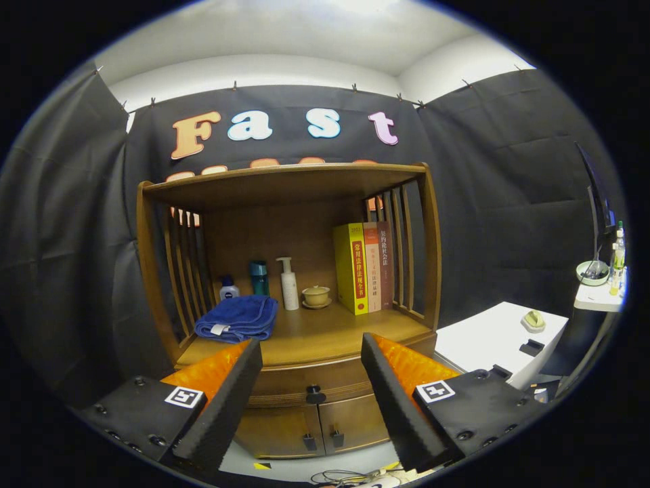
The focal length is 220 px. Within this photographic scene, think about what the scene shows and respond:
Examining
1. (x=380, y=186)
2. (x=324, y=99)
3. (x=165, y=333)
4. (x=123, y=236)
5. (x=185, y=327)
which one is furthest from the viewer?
(x=324, y=99)

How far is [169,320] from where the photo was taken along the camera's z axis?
0.346 meters

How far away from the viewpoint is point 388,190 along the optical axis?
0.621m

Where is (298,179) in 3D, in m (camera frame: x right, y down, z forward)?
(-0.053, -0.156, 0.446)

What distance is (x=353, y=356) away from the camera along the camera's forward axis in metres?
0.377

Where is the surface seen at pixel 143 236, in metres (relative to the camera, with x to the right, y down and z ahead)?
(-0.344, -0.022, 0.318)

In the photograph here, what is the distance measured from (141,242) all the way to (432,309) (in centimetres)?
61.6

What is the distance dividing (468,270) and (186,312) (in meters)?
1.415

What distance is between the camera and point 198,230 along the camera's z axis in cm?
62.5

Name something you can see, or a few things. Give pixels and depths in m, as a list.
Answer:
- saucer [316, 307]: 0.653 m
- white pump bottle [288, 285]: 0.675 m
- blue cap [228, 288]: 0.628 m
- small dark knob [314, 393]: 0.349 m
- counter [316, 335]: 0.474 m
- soft blue towel [238, 318]: 0.461 m

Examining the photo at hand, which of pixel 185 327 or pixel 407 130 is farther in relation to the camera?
pixel 407 130

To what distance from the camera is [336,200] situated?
75.4 cm

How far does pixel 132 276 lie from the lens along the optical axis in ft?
2.540

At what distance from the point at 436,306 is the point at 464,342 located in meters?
0.329

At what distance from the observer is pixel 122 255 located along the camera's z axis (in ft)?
2.434

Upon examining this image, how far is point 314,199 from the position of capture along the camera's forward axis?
693 millimetres

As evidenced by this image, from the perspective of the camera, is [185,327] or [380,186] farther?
[380,186]

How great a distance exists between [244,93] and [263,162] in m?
0.554
